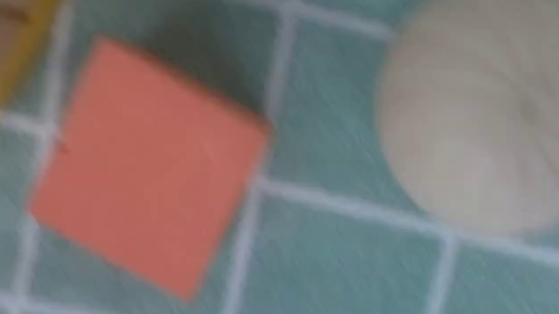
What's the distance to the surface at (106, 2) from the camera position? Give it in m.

0.193 m

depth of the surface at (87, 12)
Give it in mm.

194 mm

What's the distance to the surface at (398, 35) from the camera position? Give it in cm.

18.2 cm

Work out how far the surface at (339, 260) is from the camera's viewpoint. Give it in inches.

7.4 in

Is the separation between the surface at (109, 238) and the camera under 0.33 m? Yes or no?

Yes

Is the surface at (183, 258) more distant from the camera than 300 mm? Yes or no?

No

